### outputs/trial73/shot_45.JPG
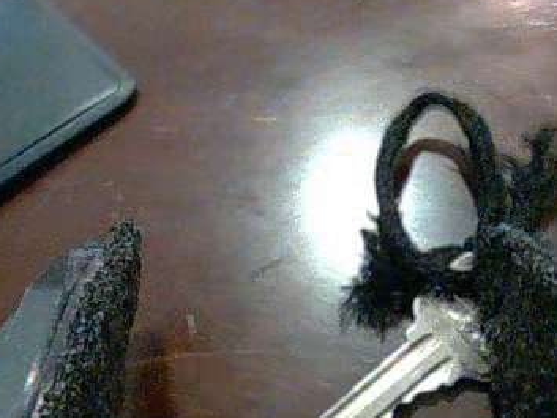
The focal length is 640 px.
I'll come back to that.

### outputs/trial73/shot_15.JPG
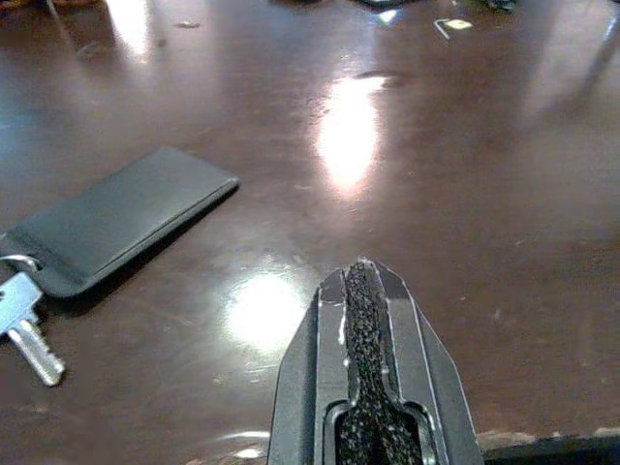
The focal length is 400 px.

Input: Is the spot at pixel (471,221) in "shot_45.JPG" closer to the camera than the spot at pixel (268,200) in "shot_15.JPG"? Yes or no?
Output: Yes.
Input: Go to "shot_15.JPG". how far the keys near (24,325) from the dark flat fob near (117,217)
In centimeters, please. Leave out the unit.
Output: 6.0
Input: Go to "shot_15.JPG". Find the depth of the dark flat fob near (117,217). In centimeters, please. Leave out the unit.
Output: 18.5
